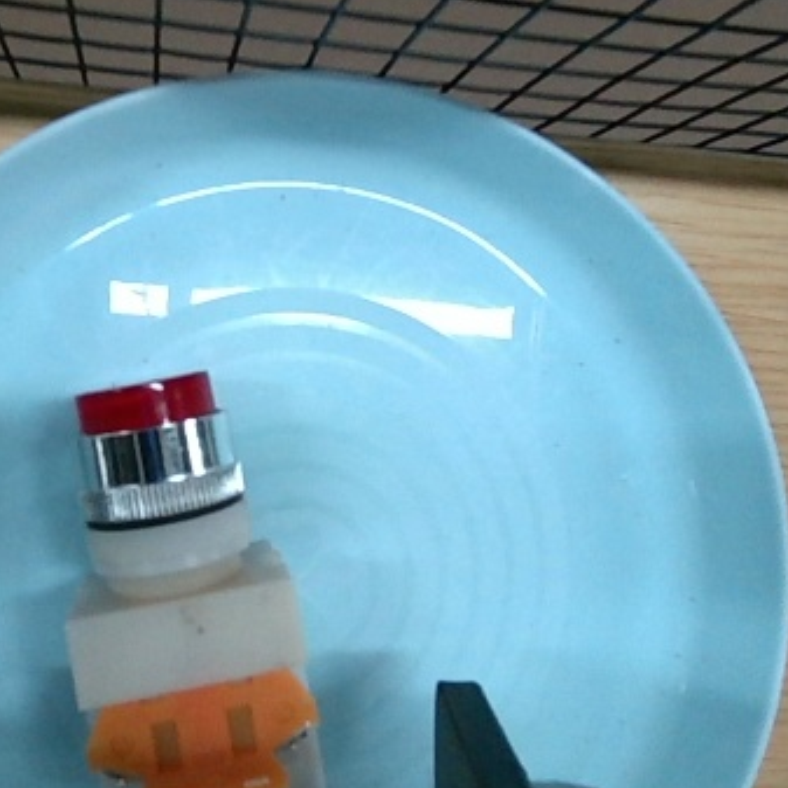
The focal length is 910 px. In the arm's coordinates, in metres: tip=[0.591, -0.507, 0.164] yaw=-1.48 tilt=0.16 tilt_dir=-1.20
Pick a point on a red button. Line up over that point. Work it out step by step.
Red button: pixel (183, 665)
Spot straight below the gripper: (202, 715)
Gap right in the picture ≈ -0.005 m
Gap up in the picture ≈ 0.015 m
Picture right, in the arm's axes = (cos(yaw), sin(yaw)) = (cos(-1.48), sin(-1.48)) = (0.091, -0.996)
Picture up, in the arm's axes = (-sin(yaw), cos(yaw)) = (0.996, 0.091)
Move = gap right · picture right + gap up · picture up = -0.005 · (0.091, -0.996) + 0.015 · (0.996, 0.091) = (0.014, 0.006) m
New position = tip + move = (0.591, -0.507) + (0.014, 0.006) = (0.605, -0.501) m
Distance to move = √(0.014² + 0.006²) = 0.015 m
Lined up to begin with (within 0.02 m)? 0.015 < 0.02, so yes
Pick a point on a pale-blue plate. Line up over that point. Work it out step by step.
Pale-blue plate: pixel (513, 457)
Spot straight below the gripper: (202, 715)
Gap right in the picture ≈ 0.062 m
Gap up in the picture ≈ 0.044 m
Picture right, in the arm's axes = (cos(yaw), sin(yaw)) = (cos(-1.48), sin(-1.48)) = (0.091, -0.996)
Picture up, in the arm's axes = (-sin(yaw), cos(yaw)) = (0.996, 0.091)
Move = gap right · picture right + gap up · picture up = 0.062 · (0.091, -0.996) + 0.044 · (0.996, 0.091) = (0.049, -0.058) m
New position = tip + move = (0.591, -0.507) + (0.049, -0.058) = (0.640, -0.565) m
Distance to move = √(0.049² + (-0.058)²) = 0.076 m
Lined up to begin with (within 0.02 m)? 0.076 ≥ 0.02, so no
